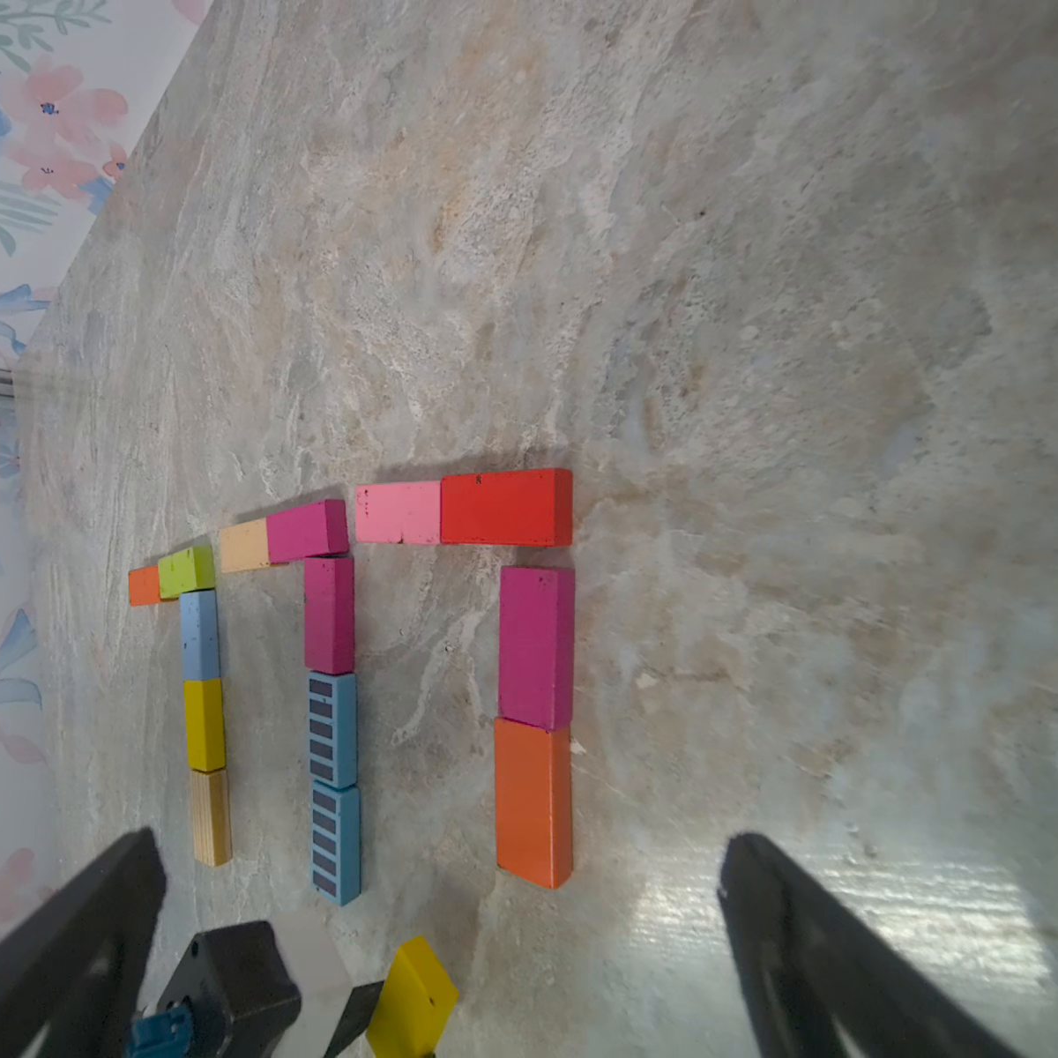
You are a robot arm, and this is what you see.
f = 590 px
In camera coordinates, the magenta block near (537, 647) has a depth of 24.8 centimeters.
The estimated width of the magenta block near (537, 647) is 3.2 centimeters.
